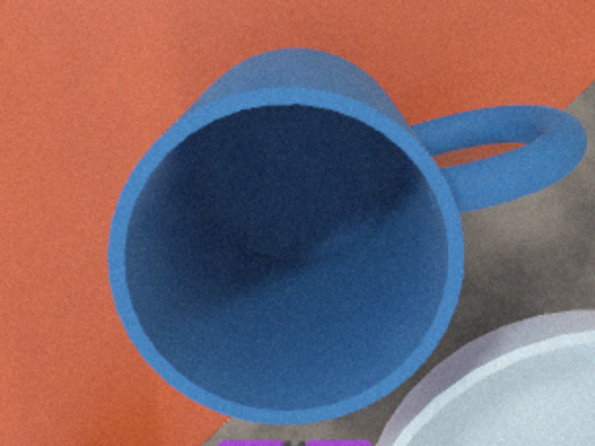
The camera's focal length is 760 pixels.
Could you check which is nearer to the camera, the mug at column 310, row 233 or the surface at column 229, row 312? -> surface at column 229, row 312
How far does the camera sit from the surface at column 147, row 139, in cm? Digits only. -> 22.4
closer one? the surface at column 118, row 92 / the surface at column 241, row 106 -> surface at column 241, row 106
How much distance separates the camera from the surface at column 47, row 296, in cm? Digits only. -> 23.9
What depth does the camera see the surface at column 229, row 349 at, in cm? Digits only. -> 17.0
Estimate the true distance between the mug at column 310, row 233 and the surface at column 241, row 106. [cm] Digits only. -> 9.8
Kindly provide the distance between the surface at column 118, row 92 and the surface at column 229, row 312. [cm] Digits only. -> 7.7
